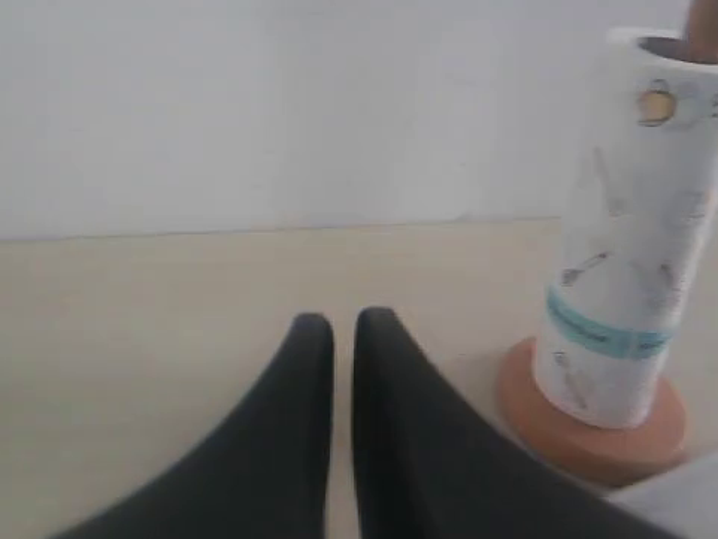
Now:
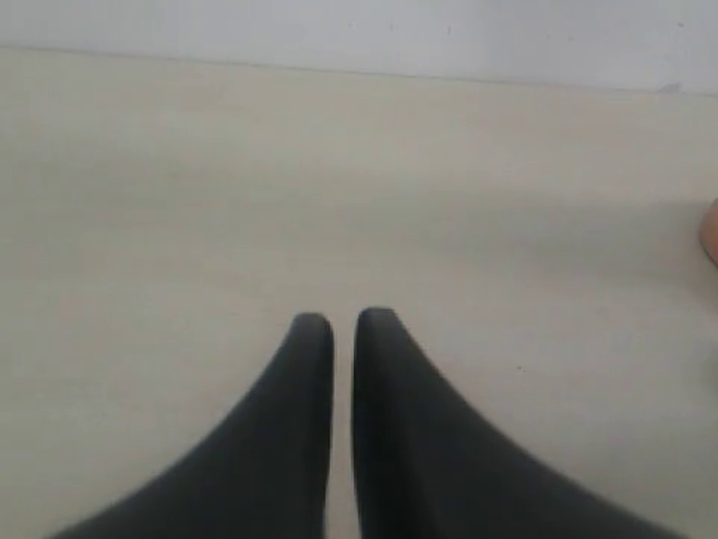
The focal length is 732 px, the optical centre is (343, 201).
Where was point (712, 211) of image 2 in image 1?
[505, 366]
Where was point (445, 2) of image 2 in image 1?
[247, 162]
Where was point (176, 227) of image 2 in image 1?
out of view
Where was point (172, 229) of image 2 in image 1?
out of view
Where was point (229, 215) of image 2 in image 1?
[26, 456]
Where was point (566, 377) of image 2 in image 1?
out of view
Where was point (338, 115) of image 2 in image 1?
[147, 295]
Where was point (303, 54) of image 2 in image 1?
[108, 224]
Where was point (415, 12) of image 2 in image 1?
[219, 174]
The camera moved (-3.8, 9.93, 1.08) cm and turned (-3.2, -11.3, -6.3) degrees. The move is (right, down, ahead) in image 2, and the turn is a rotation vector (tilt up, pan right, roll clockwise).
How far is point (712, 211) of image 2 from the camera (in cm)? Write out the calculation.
In image 1: (505, 366)
Lens distortion: small
With the camera's turn undone = (505, 366) rotated by (3.2, 11.3, 6.3) degrees = (644, 358)
Parallax in y = 358 - 211 = 147 px
Pixels from centre = 358 - 201 = 157 px
Depth = (focal length * move down - pixels from centre * move ahead) / parallax = (732 * 9.93 - 157 * 1.08) / 147 = (7268.76 - 169.56) / 147 = 7099.2 / 147 = 48.3 cm
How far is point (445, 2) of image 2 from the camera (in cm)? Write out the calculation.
In image 1: (247, 162)
Lens distortion: small
With the camera's turn undone = (247, 162) rotated by (3.2, 11.3, 6.3) degrees = (399, 119)
Parallax in y = 119 - 2 = 117 px
Pixels from centre = 119 - 201 = -82 px
Depth = (focal length * move down - pixels from centre * move ahead) / parallax = (732 * 9.93 - (-82) * 1.08) / 117 = (7268.76 - (-88.56)) / 117 = 7357.32 / 117 = 62.9 cm
